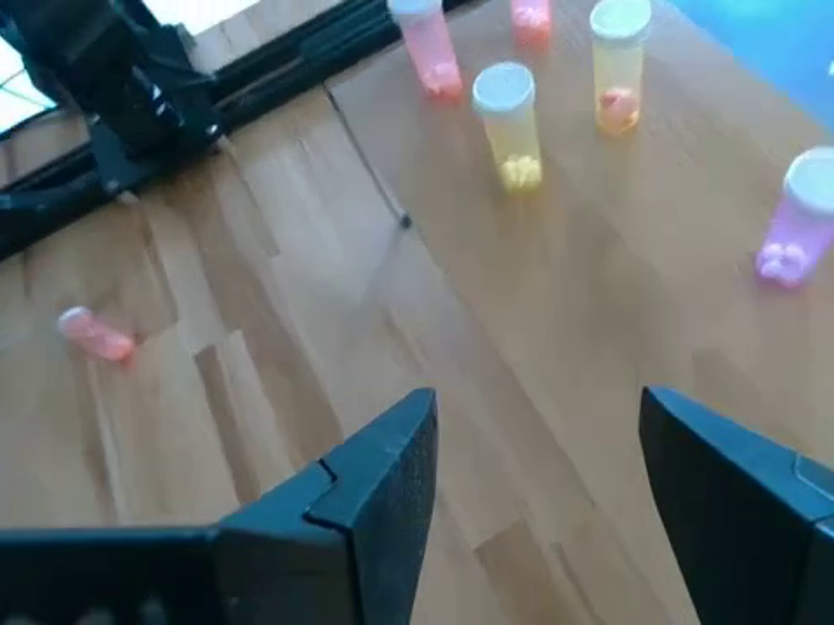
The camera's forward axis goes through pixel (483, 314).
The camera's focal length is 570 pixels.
**What is the position of the pink bottle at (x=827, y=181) relative to the gripper's fingertip point, as x, y, z in cm with camera axes x right, y down, z forward?**
(10.4, -6.5, 8.4)

